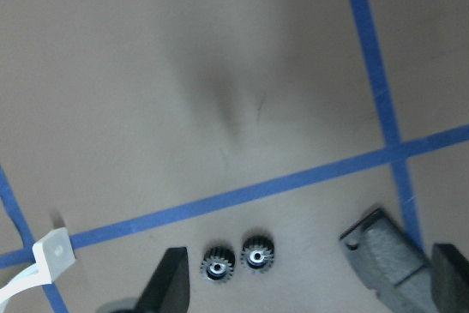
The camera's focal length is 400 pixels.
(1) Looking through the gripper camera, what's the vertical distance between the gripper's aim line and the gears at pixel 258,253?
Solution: Down 4.3 centimeters
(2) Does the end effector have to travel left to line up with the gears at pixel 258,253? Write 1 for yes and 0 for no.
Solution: 1
